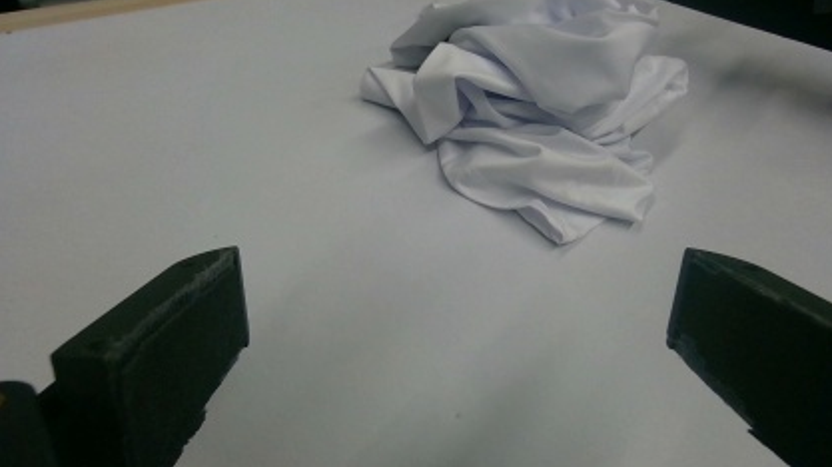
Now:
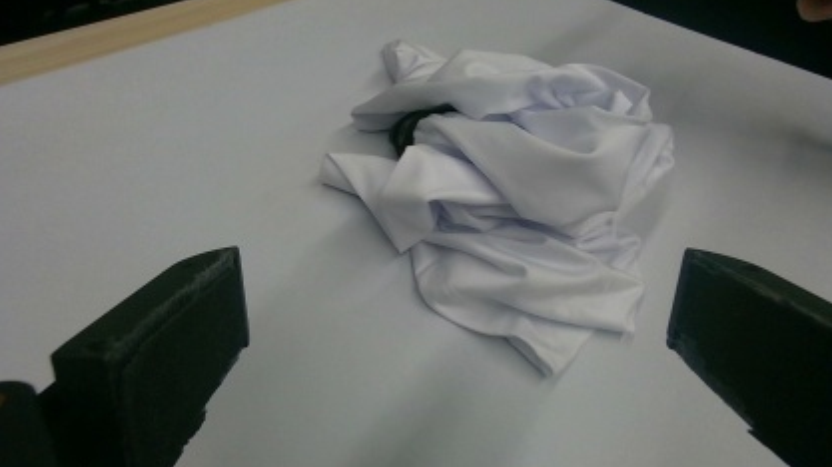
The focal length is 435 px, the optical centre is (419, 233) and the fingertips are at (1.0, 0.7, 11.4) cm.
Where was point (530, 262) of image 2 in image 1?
[545, 146]
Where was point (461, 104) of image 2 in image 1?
[489, 19]
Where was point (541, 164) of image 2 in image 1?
[556, 50]
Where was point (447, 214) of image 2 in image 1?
[473, 109]
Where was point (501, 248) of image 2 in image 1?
[519, 135]
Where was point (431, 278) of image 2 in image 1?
[455, 164]
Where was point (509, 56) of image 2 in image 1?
out of view
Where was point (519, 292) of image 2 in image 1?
[534, 171]
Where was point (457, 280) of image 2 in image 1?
[478, 161]
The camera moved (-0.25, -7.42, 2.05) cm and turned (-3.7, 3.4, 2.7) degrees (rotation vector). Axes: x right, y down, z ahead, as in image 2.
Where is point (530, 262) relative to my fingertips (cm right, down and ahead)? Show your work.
Same point in image 1: (545, 146)
Lens distortion: small
Corrected for the turn = (545, 146) rotated by (3.7, -3.4, -2.7) degrees = (514, 113)
Parallax in y = 113 - 262 = -149 px
Pixels from centre = 113 - 233 = -120 px
Depth = (focal length * move down - pixels from centre * move ahead) / parallax = (435 * (-7.42) - (-120) * 2.05) / (-149) = (-3227.7 - (-246)) / (-149) = -2981.7 / (-149) = 20.0 cm
Right of the camera = (x - centre x) * depth / focal length = (530 - 419) * 20.0 / 435 = 5.1 cm
Down from the camera = (y - centre y) * depth / focal length = (262 - 233) * 20.0 / 435 = 1.3 cm
Offset = (right, down, depth) - fingertips = (5.1, 1.3, 20.0) - (1.0, 0.7, 11.4) = (4.1, 0.6, 8.6) cm
Is that point where the fingertips would close? no
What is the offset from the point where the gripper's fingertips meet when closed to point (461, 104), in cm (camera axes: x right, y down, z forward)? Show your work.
Same point in image 1: (489, 19)
Lens distortion: small
Corrected for the turn = (489, 19) rotated by (3.7, -3.4, -2.7) degrees = (454, -18)
Parallax in y = -18 - 104 = -122 px
Pixels from centre = -18 - 233 = -251 px
Depth = (focal length * move down - pixels from centre * move ahead) / parallax = (435 * (-7.42) - (-251) * 2.05) / (-122) = (-3227.7 - (-514.55)) / (-122) = -2713.15 / (-122) = 22.2 cm
Right of the camera = (x - centre x) * depth / focal length = (461 - 419) * 22.2 / 435 = 2.1 cm
Down from the camera = (y - centre y) * depth / focal length = (104 - 233) * 22.2 / 435 = -6.6 cm
Offset = (right, down, depth) - fingertips = (2.1, -6.6, 22.2) - (1.0, 0.7, 11.4) = (1.1, -7.3, 10.8) cm
Is that point where the fingertips would close? no
